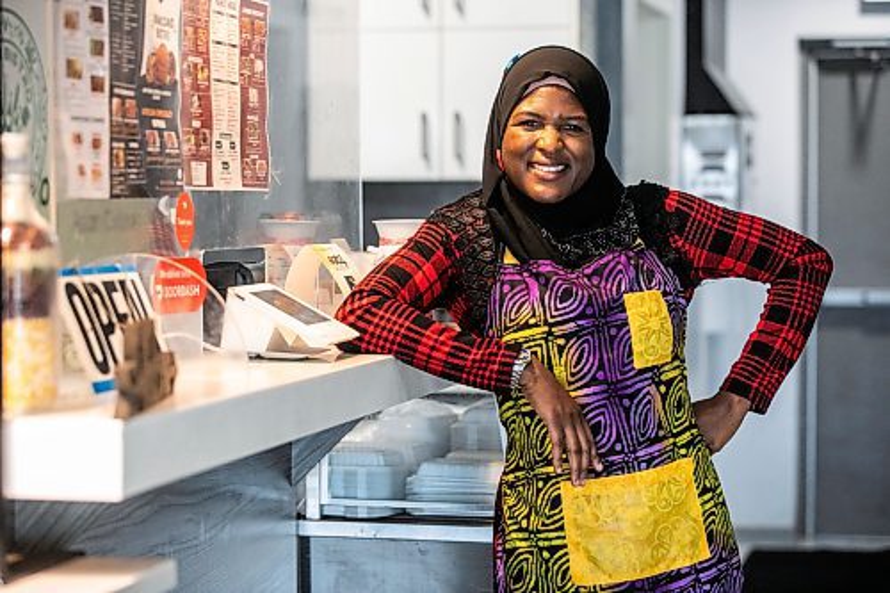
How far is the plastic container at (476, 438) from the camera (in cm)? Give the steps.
Edges: (450, 436), (501, 438)
Real size ≈ 9.6 cm
Size in pixels = √((501 - 450)² + (438 - 436)²) = 51 px
Focal length ≈ 1630 px
Distance = focal length · real size / size in pixels = 1630 · 9.6 / 51 = 306.8 cm
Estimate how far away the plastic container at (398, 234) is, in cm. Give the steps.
Edges: (372, 221), (424, 221)
Real size ≈ 8.5 cm
Size in pixels = 424 - 372 = 52 px
Distance = focal length · real size / size in pixels = 1630 · 8.5 / 52 = 266.4 cm
